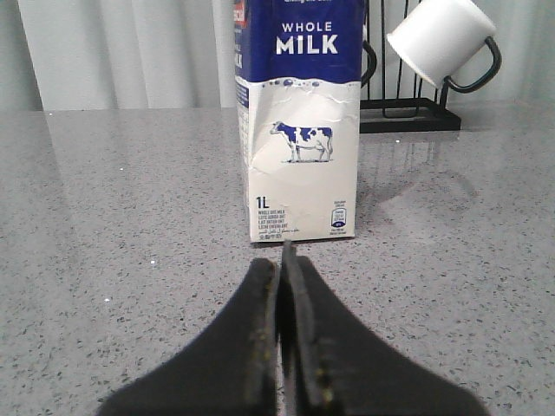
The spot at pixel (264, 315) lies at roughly three inches from the camera.
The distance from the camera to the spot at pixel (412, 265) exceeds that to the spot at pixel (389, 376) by eight inches.
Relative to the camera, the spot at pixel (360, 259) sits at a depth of eleven inches.
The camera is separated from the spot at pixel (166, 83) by twenty-seven inches.
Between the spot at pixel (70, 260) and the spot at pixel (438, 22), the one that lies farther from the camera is the spot at pixel (438, 22).
